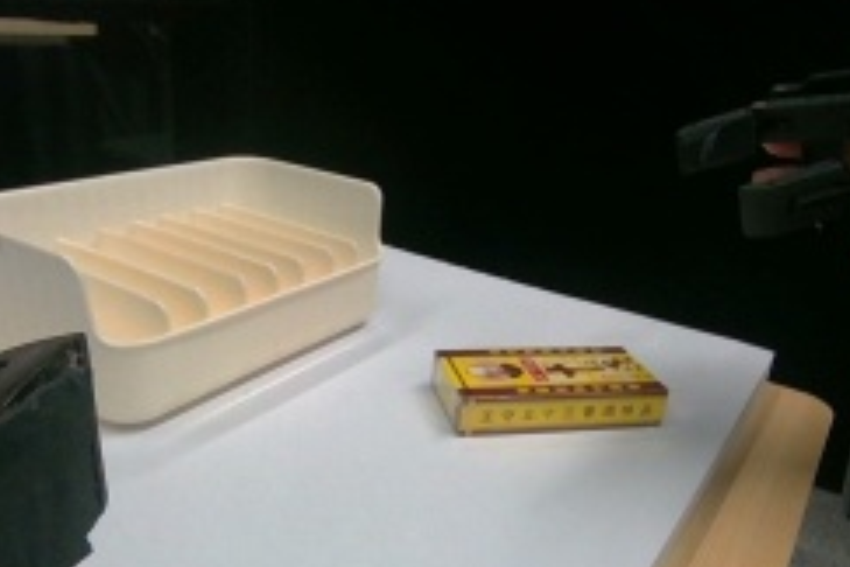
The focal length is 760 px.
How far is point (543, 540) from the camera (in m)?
0.331
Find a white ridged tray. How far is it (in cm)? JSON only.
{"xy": [204, 260], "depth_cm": 45.3}
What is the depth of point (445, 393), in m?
0.418
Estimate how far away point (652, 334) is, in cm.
56.0
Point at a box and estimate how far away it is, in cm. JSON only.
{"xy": [512, 390], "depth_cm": 40.6}
